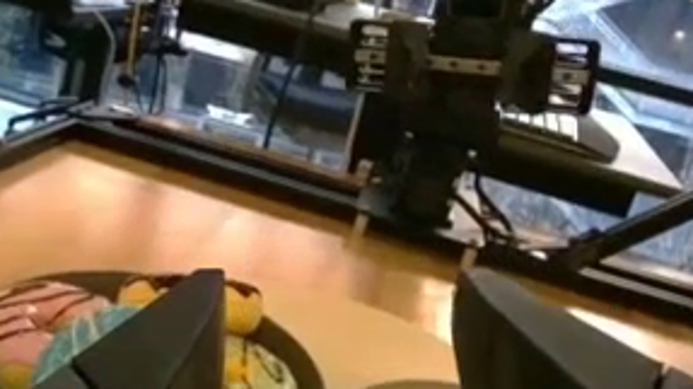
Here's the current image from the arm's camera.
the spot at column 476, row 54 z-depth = 60.3 cm
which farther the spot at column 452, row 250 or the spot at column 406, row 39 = the spot at column 452, row 250
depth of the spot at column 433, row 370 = 53.0 cm
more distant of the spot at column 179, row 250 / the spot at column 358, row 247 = the spot at column 358, row 247
